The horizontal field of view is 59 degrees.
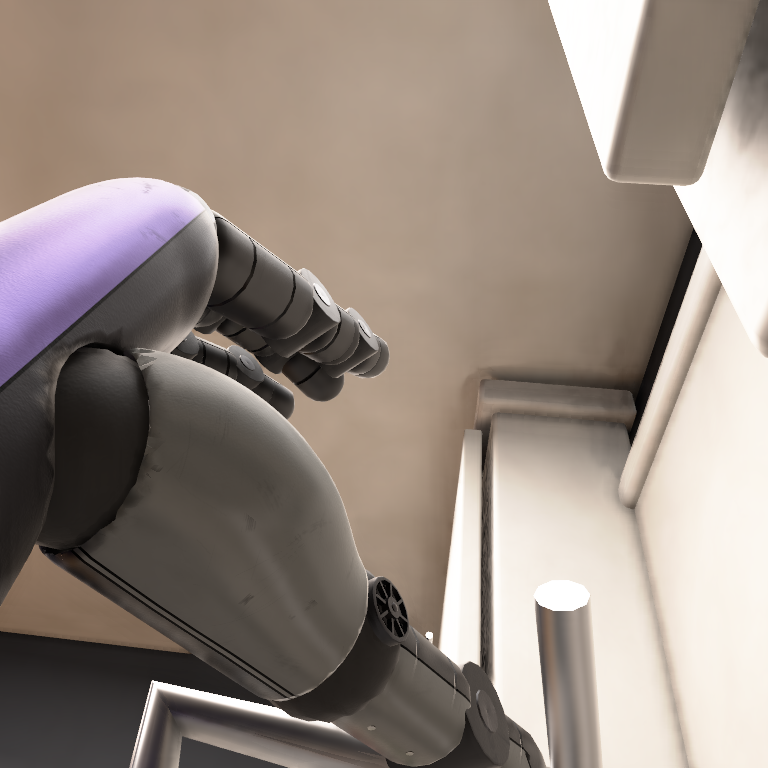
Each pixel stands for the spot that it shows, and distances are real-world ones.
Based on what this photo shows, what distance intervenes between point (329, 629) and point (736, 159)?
0.35 meters

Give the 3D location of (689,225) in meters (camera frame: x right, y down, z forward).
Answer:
(0.728, -0.378, 1.605)

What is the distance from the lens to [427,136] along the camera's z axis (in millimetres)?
1542

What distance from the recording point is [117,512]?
0.12m

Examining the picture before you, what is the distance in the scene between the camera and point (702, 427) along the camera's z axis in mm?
1224

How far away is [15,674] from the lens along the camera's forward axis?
3.21m

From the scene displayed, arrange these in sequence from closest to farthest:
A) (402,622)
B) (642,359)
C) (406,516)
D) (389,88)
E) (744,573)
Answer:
(402,622) → (744,573) → (389,88) → (642,359) → (406,516)

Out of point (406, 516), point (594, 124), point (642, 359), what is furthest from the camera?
point (406, 516)

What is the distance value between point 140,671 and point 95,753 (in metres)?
0.38

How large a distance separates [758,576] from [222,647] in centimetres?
103.6

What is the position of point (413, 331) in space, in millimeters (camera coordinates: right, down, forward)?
(83, -148, 1898)

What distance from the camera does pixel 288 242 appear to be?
1.76 metres

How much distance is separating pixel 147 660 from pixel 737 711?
294.3cm

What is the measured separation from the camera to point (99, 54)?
4.953 ft

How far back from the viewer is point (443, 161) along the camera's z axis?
5.168 ft

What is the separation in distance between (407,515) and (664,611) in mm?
1183

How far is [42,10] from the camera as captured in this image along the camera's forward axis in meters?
1.46

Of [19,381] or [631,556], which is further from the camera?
[631,556]

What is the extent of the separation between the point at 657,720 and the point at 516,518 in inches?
19.40

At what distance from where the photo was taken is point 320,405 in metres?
2.12

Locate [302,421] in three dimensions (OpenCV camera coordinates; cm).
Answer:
(-26.4, 12.1, 217.9)

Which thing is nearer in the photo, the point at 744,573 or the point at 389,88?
the point at 744,573

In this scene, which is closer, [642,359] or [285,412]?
[285,412]
